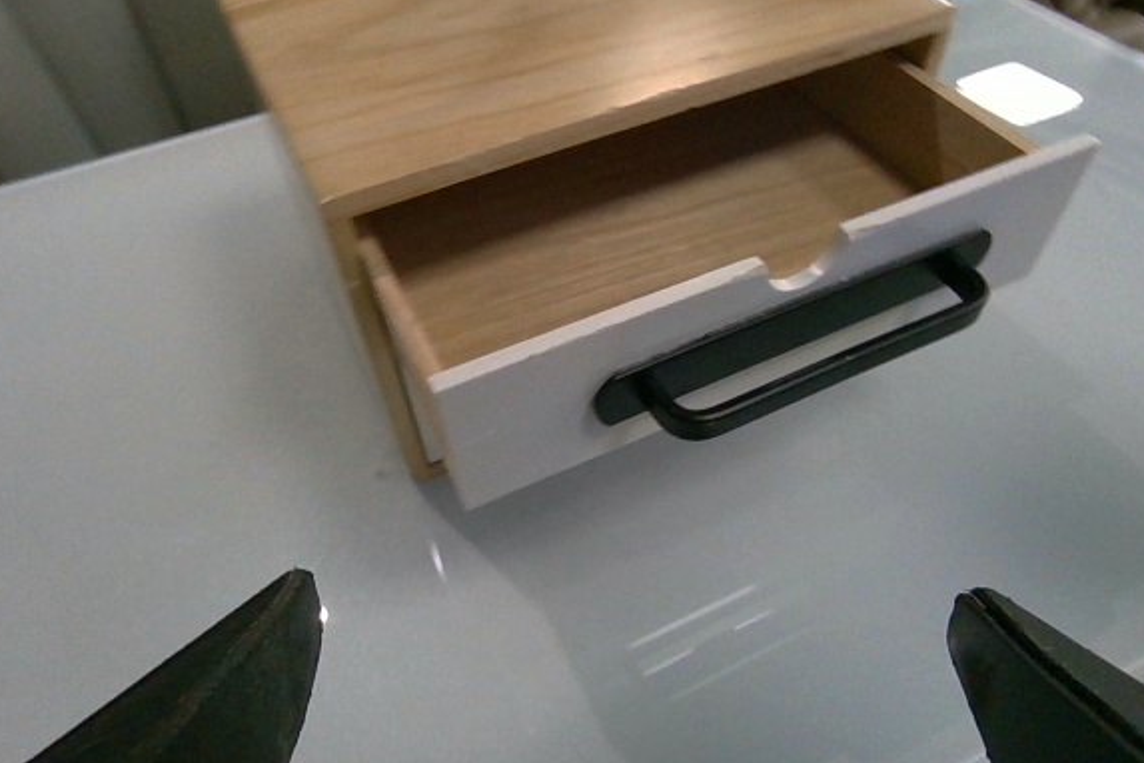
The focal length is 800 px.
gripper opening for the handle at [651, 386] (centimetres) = 4
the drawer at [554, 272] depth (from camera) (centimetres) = 40
